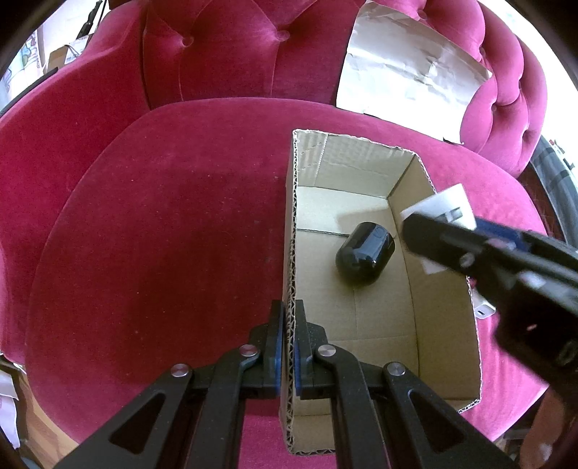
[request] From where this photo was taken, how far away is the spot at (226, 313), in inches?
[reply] Around 6.2 inches.
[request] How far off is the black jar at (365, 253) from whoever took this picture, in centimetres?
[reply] Around 15.0 centimetres.
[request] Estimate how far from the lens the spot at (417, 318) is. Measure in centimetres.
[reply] Around 15.7 centimetres.
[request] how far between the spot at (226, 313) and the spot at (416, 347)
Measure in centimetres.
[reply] Around 15.6 centimetres.
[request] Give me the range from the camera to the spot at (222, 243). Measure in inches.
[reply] Around 7.4 inches.
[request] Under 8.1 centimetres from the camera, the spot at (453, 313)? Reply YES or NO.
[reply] NO.
